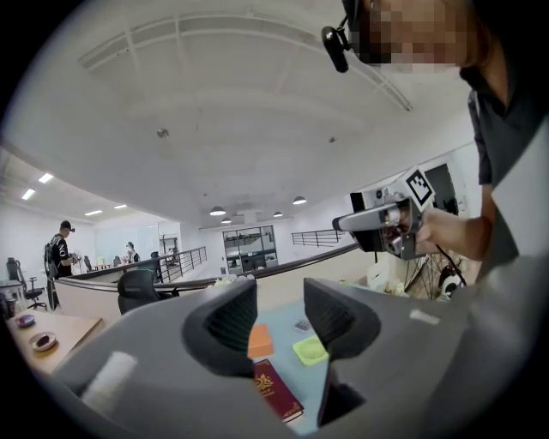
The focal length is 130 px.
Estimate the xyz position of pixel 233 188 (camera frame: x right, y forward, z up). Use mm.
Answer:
(-1678, 4916, 1128)

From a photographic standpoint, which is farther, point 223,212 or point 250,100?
point 223,212

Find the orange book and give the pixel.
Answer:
(261, 341)

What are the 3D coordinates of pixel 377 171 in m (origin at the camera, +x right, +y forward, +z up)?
(2.718, 2.810, 1.217)

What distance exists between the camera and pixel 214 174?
12.349 ft

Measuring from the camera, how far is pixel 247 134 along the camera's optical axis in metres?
2.627

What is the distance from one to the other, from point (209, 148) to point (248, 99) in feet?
5.023

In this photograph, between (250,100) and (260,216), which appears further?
(260,216)

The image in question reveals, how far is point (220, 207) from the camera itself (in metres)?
3.956

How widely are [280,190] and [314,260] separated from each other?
205.03 inches

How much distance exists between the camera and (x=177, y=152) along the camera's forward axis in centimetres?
244.1

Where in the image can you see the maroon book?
[276, 390]

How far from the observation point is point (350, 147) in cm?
340.8

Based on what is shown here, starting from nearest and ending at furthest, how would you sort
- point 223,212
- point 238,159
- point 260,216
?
point 238,159 → point 223,212 → point 260,216

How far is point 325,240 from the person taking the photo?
216.82 inches

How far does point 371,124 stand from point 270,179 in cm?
372.4

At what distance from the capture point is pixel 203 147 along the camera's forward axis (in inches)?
103.91

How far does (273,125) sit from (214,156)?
1.694m

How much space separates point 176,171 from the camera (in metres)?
3.034
